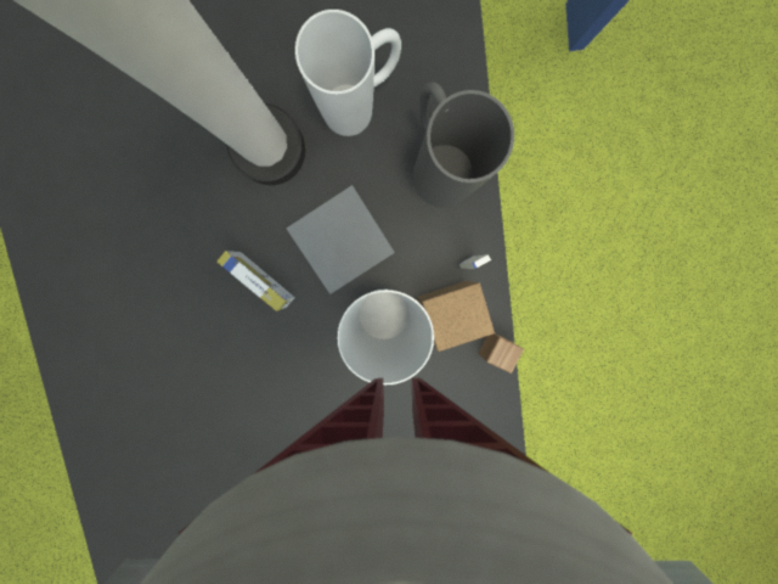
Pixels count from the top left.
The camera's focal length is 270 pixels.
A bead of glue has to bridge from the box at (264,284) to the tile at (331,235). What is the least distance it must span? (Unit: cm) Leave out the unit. 4.2
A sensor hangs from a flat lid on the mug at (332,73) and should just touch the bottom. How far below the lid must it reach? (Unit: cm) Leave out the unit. 9.2
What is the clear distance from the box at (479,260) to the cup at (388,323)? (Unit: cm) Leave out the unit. 8.2
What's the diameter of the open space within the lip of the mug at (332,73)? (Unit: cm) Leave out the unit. 6.8
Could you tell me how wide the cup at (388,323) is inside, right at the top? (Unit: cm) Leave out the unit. 8.4
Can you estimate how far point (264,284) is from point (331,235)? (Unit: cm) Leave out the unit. 10.2
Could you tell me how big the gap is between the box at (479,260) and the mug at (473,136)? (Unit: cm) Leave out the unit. 7.1
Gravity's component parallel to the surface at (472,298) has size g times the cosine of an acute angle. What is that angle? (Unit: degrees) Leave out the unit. 90
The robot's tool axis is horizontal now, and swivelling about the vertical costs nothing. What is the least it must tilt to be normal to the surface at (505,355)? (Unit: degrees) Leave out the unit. 90
